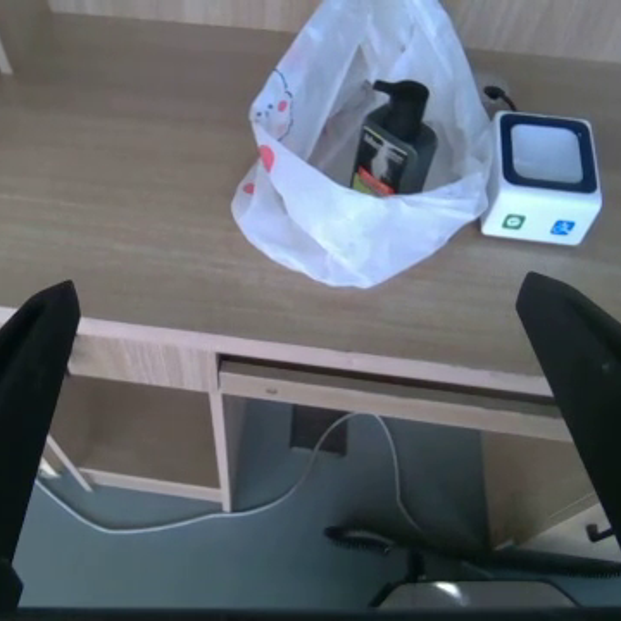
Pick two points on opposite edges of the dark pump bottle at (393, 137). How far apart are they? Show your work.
Real size ≈ 6.5 cm
Edge pixels: (362, 130), (435, 148)
Apparent size = sqrt((435 - 362)^2 + (148 - 130)^2) = 75 px
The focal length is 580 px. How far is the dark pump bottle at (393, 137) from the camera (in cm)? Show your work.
Depth = focal length * real size / apparent size = 580 * 6.5 / 75 = 50.3 cm
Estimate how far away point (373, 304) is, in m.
0.51
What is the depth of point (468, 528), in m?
1.09
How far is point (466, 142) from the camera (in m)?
0.57
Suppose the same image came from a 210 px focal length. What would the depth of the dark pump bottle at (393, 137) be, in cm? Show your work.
Depth = focal length * real size / apparent size = 210 * 6.5 / 75 = 18.2 cm
